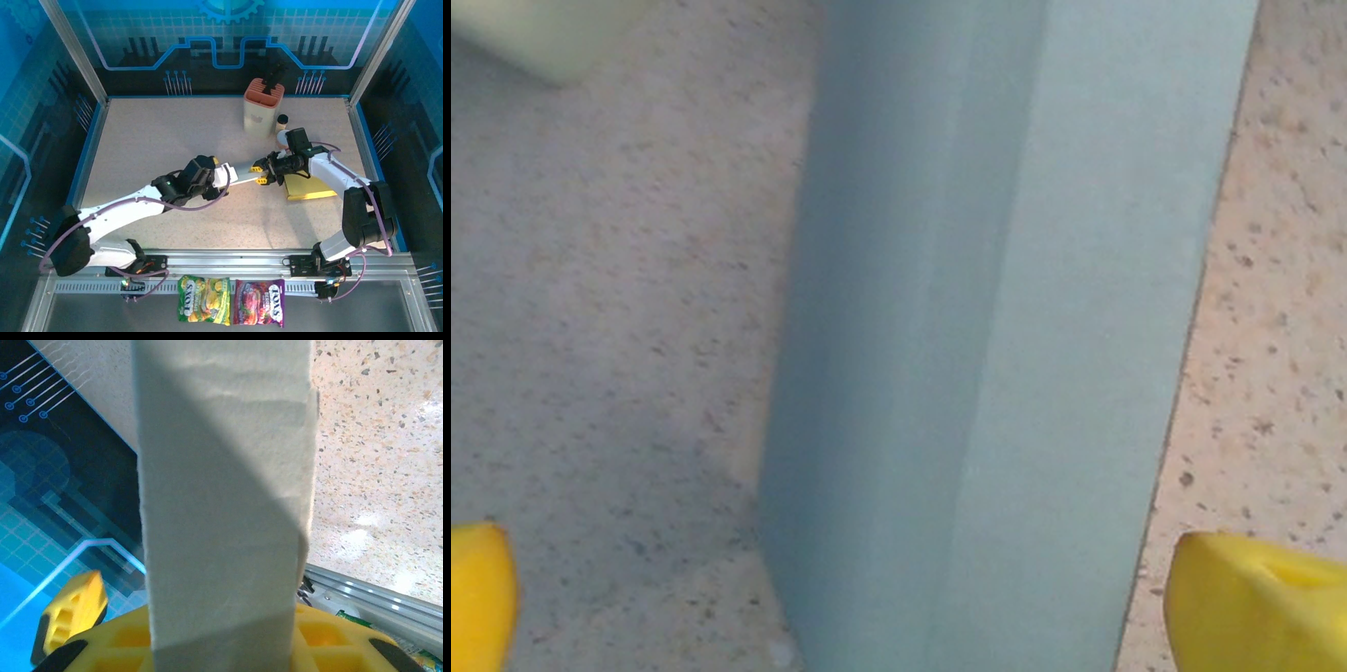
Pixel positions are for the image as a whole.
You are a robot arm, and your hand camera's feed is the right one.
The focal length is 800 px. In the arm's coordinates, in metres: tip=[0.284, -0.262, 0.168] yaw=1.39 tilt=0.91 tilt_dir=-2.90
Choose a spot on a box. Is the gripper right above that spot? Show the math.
Box: at (1010, 304)
Where the gripper would land: (933, 572)
Error right in the image ~ 0.018 m
Error up in the image ~ 0.035 m
Image right, in the arm's axes = (cos(yaw), sin(yaw)) = (cos(1.39), sin(1.39)) = (0.180, 0.984)
Image up, in the arm's axes = (-sin(yaw), cos(yaw)) = (-0.984, 0.180)
Move = error right * image right + error up * image up = 0.018 * (0.180, 0.984) + 0.035 * (-0.984, 0.180) = (-0.031, 0.024) m
New position = tip + move = (0.284, -0.262) + (-0.031, 0.024) = (0.253, -0.238) m
Distance to move = sqrt((-0.031)**2 + 0.024**2) = 0.039 m
Lined up (within 0.02 m)? 0.039 >= 0.02, so no
